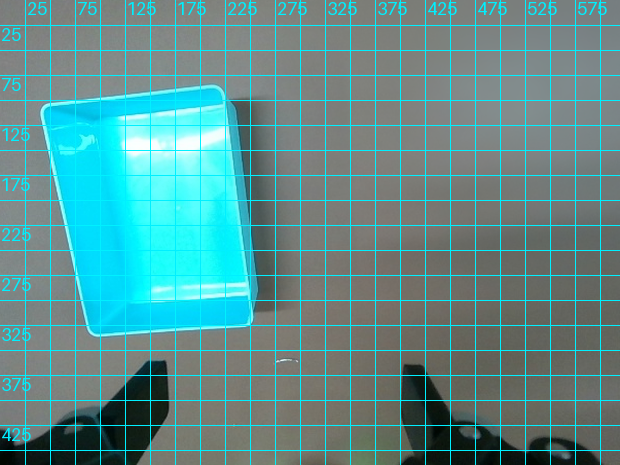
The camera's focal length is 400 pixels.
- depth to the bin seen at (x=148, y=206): 62.9 cm.
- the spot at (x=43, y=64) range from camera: 59.3 cm.
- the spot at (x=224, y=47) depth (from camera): 57.9 cm.
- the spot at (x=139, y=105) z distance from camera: 55.2 cm.
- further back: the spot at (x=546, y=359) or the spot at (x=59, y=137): The spot at (x=546, y=359).
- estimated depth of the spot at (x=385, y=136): 59.5 cm.
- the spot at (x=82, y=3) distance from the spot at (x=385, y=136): 47.9 cm.
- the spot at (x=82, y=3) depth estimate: 57.5 cm.
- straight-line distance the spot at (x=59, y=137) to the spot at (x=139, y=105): 11.6 cm.
